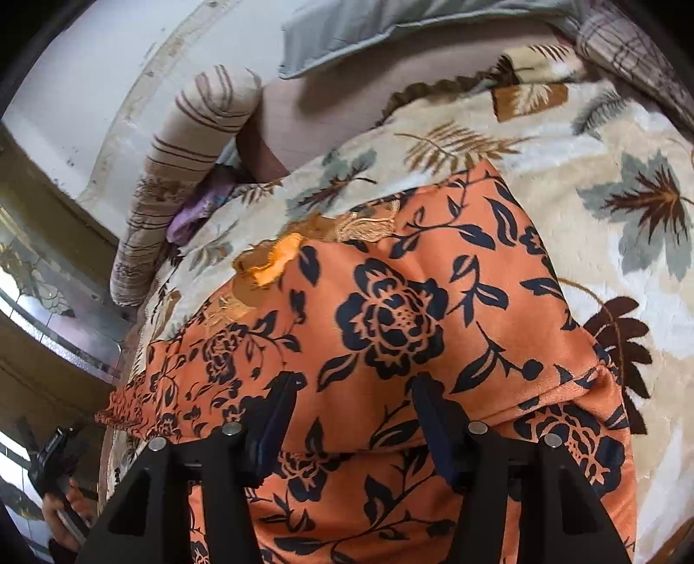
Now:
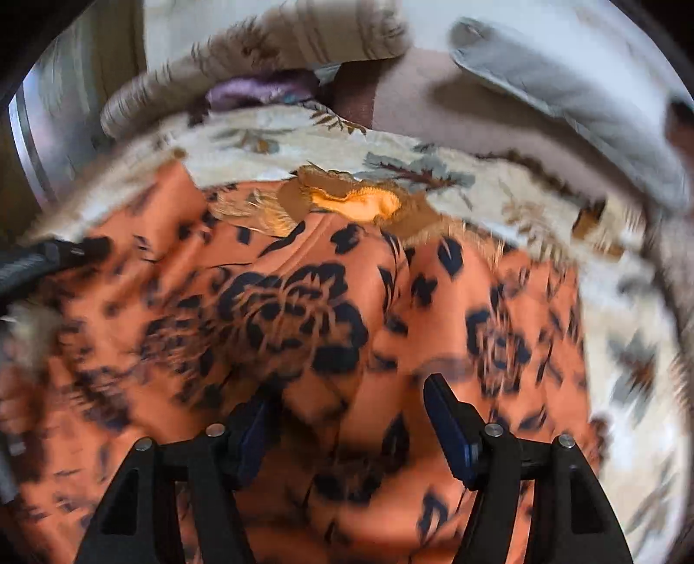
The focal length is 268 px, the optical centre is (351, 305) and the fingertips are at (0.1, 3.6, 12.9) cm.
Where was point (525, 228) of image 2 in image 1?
[431, 159]
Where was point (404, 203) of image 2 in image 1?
[304, 234]
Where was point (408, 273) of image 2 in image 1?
[286, 298]
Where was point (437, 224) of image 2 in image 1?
[333, 229]
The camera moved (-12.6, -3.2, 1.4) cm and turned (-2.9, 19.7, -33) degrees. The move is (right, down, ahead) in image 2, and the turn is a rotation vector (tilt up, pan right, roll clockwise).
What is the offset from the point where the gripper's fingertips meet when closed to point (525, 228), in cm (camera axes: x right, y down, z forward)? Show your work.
In image 1: (431, 159)
Lens distortion: too large to triangulate
Estimated depth ≈ 24.4 cm
Right of the camera ≈ 19.4 cm
Down from the camera ≈ -8.7 cm
Offset = (right, down, depth) − fingertips = (19.4, -8.7, 24.4) − (0.1, 3.6, 12.9) = (19.3, -12.3, 11.5) cm
If I closed now, would that point be between the fingertips? no
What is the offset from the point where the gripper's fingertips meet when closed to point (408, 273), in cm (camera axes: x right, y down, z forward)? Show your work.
In image 1: (286, 298)
Lens distortion: small
Without the rotation = (286, 298) rotated by (2.9, -19.7, 33) degrees = (202, 214)
Parallax in x = 202 − 408 = -206 px
Pixels from centre = 202 − 351 = -149 px
Depth = (focal length × move right − pixels from centre × move ahead) / parallax = (268 × (-12.6) − (-149) × 1.4) / (-206) = (-3376.8 − (-208.6)) / (-206) = -3168.2 / (-206) = 15.4 cm
Right of the camera = (x − centre x) × depth / focal length = (408 − 351) × 15.4 / 268 = 3.3 cm
Down from the camera = (y − centre y) × depth / focal length = (273 − 305) × 15.4 / 268 = -1.8 cm
Offset = (right, down, depth) − fingertips = (3.3, -1.8, 15.4) − (0.1, 3.6, 12.9) = (3.2, -5.4, 2.5) cm
If I closed now, would that point be between the fingertips? no
